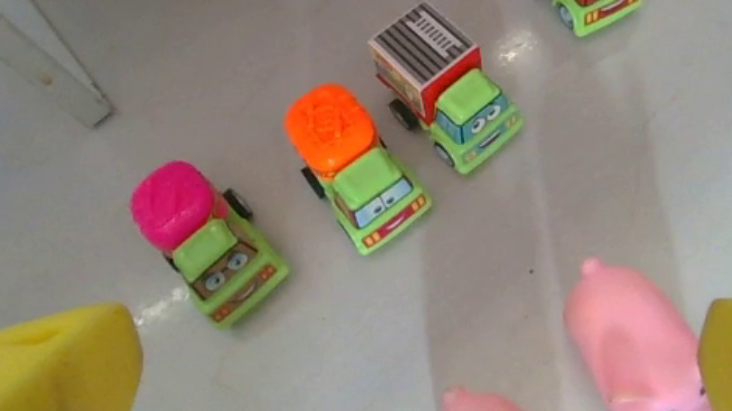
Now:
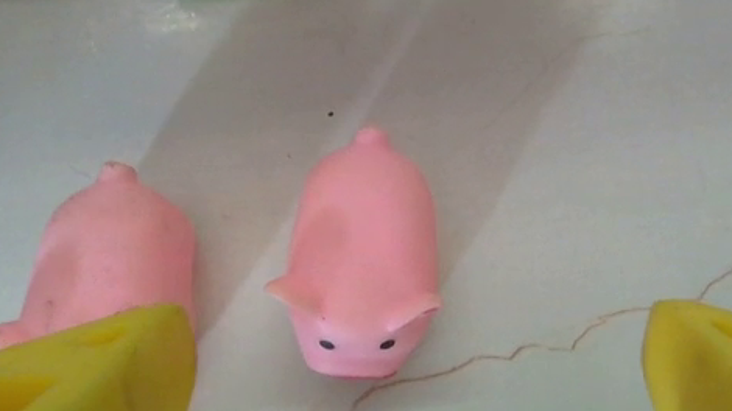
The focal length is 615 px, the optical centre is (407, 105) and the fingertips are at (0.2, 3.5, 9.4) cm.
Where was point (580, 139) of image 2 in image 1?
[695, 186]
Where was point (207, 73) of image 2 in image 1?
[431, 296]
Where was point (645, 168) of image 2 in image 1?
out of view
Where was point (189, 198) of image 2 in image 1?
[482, 388]
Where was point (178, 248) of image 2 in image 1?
out of view
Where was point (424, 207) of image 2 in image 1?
[656, 287]
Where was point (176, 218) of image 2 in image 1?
[508, 400]
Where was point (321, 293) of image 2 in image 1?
[645, 381]
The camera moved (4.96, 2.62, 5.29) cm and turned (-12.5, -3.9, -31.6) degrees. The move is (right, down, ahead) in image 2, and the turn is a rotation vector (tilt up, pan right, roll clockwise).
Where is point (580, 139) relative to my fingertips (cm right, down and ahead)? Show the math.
Match in image 1: (695, 186)
Lens distortion: small
Corrected for the turn = (695, 186) rotated by (12.5, 3.9, 31.6) degrees = (685, 209)
Disparity in x = 685 - 580 = 105 px
Pixels from centre = 685 - 407 = 278 px
Depth = (focal length * move right - pixels from centre * move ahead) / disparity = (615 * 4.96 - 278 * 5.29) / 105 = (3050.4 - 1470.62) / 105 = 1579.78 / 105 = 15.0 cm
Right of the camera = (x - centre x) * depth / focal length = (580 - 407) * 15.0 / 615 = 4.2 cm
Down from the camera = (y - centre y) * depth / focal length = (139 - 105) * 15.0 / 615 = 0.8 cm
Offset = (right, down, depth) - fingertips = (4.2, 0.8, 15.0) - (0.2, 3.5, 9.4) = (4.0, -2.7, 5.6) cm
Is that point where the fingertips would close? no
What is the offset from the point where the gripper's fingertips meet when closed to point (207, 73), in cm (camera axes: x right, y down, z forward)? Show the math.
Match in image 1: (431, 296)
Lens distortion: small
Corrected for the turn = (431, 296) rotated by (12.5, 3.9, 31.6) degrees = (405, 159)
Disparity in x = 405 - 207 = 198 px
Pixels from centre = 405 - 407 = -2 px
Depth = (focal length * move right - pixels from centre * move ahead) / disparity = (615 * 4.96 - (-2) * 5.29) / 198 = (3050.4 - (-10.58)) / 198 = 3060.98 / 198 = 15.5 cm
Right of the camera = (x - centre x) * depth / focal length = (207 - 407) * 15.5 / 615 = -5.0 cm
Down from the camera = (y - centre y) * depth / focal length = (73 - 105) * 15.5 / 615 = -0.8 cm
Offset = (right, down, depth) - fingertips = (-5.0, -0.8, 15.5) - (0.2, 3.5, 9.4) = (-5.2, -4.3, 6.1) cm
Is that point where the fingertips would close? no
